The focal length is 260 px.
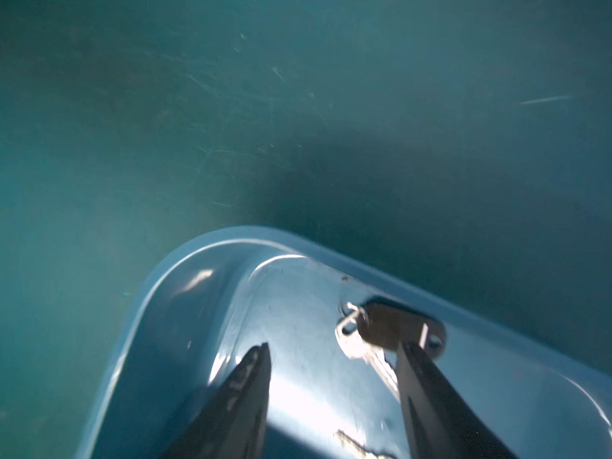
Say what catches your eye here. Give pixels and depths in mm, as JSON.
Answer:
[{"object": "dark-tagged key", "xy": [394, 324], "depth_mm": 144}]

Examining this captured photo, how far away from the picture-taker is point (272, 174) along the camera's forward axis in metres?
0.163

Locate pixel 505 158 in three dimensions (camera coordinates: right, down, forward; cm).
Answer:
(11.3, -3.7, 13.5)

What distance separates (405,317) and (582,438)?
0.107 m

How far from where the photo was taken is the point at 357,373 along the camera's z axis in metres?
0.150

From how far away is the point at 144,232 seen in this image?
0.592ft

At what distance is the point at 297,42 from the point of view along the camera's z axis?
0.159 meters

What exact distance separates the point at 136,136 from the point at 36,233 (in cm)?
9.8

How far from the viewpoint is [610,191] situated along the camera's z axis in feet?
0.408

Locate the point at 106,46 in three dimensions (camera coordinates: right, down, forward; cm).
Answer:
(-13.7, -11.8, 18.6)

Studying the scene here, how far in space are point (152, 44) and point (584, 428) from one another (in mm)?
334

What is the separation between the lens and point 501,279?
5.34 inches

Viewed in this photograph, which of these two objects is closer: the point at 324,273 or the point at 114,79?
the point at 324,273

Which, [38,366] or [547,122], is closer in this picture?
[547,122]

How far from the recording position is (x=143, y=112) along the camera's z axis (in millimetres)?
180

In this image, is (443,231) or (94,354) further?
(94,354)

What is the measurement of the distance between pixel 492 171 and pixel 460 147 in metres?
0.021

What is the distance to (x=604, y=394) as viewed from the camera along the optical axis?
12.4 cm
